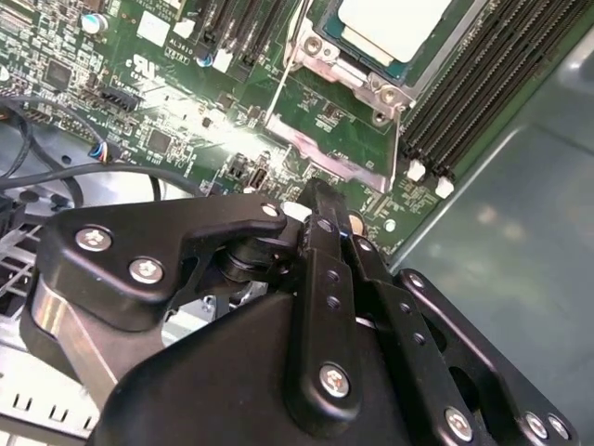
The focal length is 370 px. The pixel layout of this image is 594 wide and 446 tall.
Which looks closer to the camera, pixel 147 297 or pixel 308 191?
pixel 147 297

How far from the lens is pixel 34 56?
18.7 centimetres

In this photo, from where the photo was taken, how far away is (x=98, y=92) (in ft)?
0.64

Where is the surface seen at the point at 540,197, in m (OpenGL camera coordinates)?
(0.111, 0.011, -0.165)

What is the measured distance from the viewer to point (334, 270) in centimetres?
9.5

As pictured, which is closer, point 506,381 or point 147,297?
point 147,297

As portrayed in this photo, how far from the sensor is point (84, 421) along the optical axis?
0.676ft

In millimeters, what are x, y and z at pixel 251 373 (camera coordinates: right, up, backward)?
(-8, -27, -64)

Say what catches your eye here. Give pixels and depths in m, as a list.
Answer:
- cpu [390, 20]: 0.172 m
- thin metal rod [289, 66]: 0.186 m
- socket [358, 92]: 0.190 m

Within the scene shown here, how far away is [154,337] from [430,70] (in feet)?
0.60

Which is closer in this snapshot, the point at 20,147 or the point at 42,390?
the point at 42,390

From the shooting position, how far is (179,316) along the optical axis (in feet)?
0.54

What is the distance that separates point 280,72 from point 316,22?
2.9 centimetres

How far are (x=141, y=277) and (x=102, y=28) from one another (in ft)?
0.55

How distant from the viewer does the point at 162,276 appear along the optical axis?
7.0 cm

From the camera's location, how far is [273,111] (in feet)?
0.66

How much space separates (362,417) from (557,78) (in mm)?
206

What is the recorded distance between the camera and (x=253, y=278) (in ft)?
0.37
